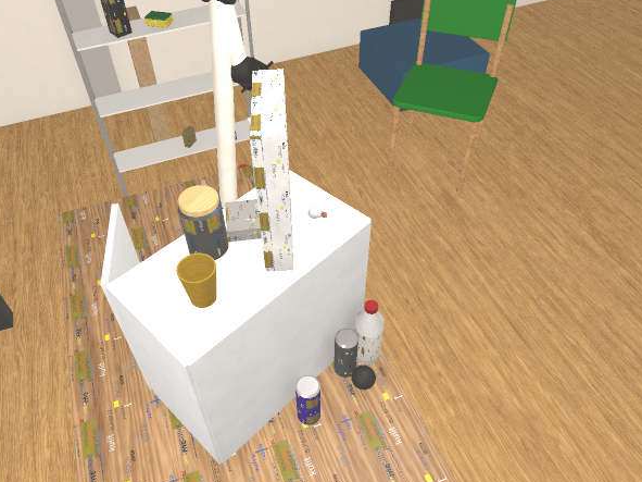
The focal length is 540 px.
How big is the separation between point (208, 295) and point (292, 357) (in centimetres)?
30.1

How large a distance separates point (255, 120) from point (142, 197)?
1.06 metres

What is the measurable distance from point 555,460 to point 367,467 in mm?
1107

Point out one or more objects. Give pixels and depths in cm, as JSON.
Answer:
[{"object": "box", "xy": [242, 220], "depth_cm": 105.9}, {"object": "bottle", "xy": [369, 333], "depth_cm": 123.2}, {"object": "ball", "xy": [363, 377], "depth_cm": 124.3}, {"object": "can", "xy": [307, 399], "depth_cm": 112.7}]

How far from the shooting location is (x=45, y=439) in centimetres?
197.0

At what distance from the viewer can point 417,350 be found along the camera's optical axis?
225.3cm

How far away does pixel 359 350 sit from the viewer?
4.260 feet

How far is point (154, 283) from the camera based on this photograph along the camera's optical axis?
986 millimetres

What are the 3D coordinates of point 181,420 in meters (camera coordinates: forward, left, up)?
(1.193, 0.312, -0.403)

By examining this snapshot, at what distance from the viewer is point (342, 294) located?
1.17m

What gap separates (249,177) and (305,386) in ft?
2.92

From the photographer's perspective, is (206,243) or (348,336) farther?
(348,336)

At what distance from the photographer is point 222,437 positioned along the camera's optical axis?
1.08 m

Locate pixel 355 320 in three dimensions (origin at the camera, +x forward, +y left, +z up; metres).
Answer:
(1.253, -0.079, -0.182)

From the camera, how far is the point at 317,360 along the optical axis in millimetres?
1256

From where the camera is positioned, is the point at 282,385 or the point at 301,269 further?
the point at 282,385

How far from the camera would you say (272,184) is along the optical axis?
857 mm
